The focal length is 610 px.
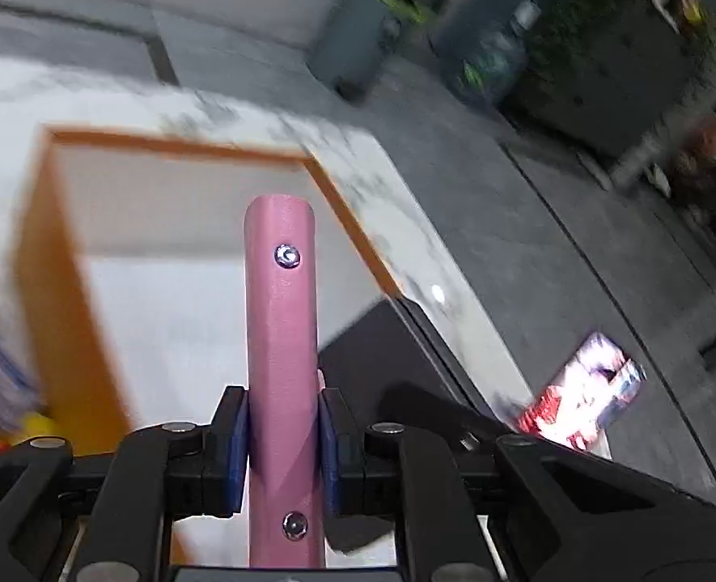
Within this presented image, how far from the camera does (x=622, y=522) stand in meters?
0.072

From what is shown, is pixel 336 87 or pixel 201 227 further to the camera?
pixel 336 87

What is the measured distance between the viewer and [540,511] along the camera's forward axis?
0.258ft

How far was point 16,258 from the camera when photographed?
1.113 ft

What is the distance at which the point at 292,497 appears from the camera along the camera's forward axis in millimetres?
128

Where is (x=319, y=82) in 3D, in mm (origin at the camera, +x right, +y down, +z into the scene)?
(-113, -654, 1844)

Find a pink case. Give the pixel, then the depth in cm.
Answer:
(281, 365), 13.3 cm

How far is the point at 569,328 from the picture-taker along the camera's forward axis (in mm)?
1785

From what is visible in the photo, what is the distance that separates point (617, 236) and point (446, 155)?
46.19 inches

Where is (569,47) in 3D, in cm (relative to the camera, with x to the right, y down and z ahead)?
(98.8, -108.8, 250.8)

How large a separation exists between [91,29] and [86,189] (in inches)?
49.50

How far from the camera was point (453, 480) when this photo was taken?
3.42 inches

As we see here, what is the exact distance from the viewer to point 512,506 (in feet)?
0.294

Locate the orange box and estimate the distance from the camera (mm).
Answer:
(59, 300), 273 mm

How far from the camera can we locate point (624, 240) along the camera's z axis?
2.734m

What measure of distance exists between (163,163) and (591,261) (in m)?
2.171

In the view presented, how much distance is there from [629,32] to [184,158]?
2839 mm

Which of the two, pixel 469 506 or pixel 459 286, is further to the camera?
pixel 459 286

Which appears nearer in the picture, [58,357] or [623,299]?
[58,357]
